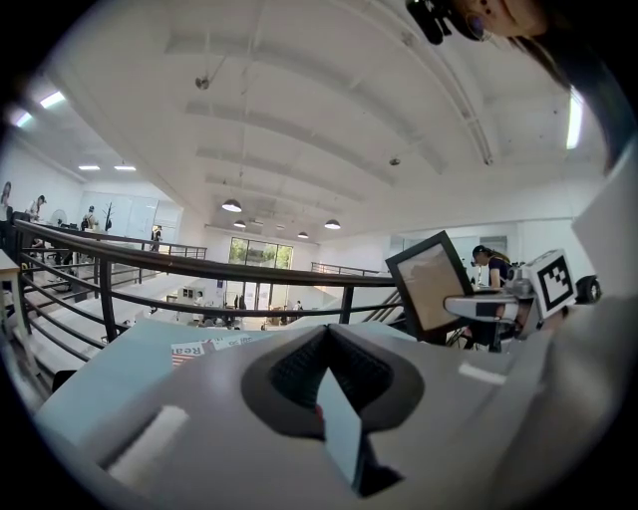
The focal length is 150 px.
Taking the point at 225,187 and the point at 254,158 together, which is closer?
the point at 254,158

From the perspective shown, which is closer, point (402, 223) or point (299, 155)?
point (299, 155)

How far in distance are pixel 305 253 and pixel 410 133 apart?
5.621m

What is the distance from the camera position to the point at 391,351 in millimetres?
61

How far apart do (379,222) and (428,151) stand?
255.3 centimetres

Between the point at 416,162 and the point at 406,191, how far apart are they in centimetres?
106.4

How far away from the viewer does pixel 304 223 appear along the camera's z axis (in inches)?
275.41

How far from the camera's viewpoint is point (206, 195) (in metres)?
4.717

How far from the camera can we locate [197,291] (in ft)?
15.977

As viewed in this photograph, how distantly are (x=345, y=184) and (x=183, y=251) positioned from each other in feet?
18.955

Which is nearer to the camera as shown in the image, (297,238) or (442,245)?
(442,245)

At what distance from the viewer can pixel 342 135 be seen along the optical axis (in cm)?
272.1

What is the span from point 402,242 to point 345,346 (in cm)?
594.6

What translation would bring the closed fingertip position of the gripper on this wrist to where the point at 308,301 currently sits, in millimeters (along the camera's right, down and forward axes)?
(-520, 2027, 5875)

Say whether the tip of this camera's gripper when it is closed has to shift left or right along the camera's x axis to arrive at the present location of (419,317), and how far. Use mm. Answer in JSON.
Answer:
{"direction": "right", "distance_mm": 148}

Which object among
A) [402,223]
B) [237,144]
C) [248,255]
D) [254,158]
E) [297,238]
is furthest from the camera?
[297,238]

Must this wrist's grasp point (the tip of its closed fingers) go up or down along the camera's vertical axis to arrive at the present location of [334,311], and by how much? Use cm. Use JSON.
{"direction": "down", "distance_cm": 31.9}

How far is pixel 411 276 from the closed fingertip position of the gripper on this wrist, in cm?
17.5

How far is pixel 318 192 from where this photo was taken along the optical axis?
5.035 m

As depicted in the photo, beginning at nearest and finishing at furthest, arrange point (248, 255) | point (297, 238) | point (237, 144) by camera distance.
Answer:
point (237, 144)
point (248, 255)
point (297, 238)

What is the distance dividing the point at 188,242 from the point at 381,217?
264.00 inches

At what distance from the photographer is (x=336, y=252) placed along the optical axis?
20.102 ft

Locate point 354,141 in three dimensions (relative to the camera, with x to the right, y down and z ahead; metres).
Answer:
(0.733, -2.400, 2.840)

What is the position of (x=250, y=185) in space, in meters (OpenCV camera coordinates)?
(-2.394, -2.226, 4.622)

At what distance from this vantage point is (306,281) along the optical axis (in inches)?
30.66

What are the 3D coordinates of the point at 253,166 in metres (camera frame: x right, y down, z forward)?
(-1.853, -2.322, 3.627)

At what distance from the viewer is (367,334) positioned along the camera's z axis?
3.35 inches
